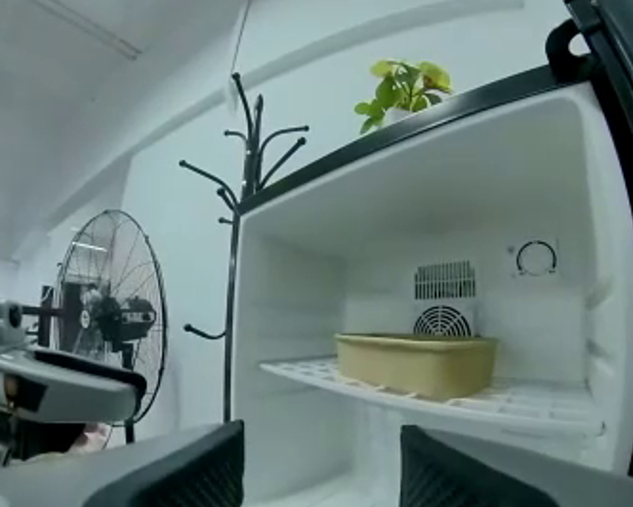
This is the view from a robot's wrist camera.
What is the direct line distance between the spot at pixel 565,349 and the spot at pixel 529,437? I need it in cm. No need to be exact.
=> About 11 cm.
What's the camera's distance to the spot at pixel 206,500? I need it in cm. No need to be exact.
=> Looks like 6 cm.
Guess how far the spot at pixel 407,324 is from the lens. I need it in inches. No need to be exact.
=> 16 in or so.
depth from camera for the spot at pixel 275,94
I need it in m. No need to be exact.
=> 1.14 m, roughly.
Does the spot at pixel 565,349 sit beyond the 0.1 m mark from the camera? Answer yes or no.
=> yes
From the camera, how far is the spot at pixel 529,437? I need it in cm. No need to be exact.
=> The camera is 24 cm from the spot at pixel 529,437.
